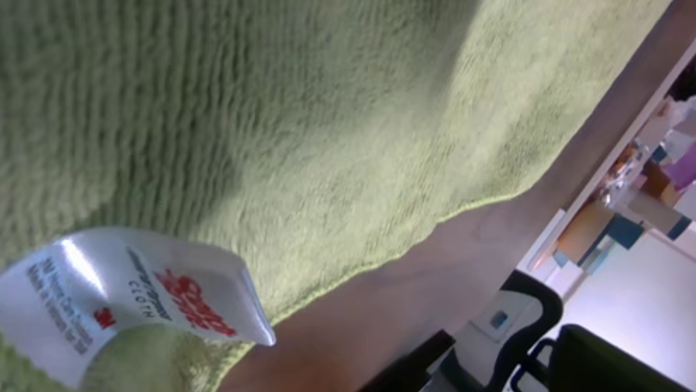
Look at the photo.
Input: Depth ordering question: the spot at pixel (158,351) in front of the spot at pixel (405,141) relative to the camera? (Y/N)
Output: Y
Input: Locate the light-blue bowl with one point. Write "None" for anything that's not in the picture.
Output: None
Input: Find the distance between the spot at pixel (679,288) and the camera. (Unit: cm) Number only.
Output: 287.4
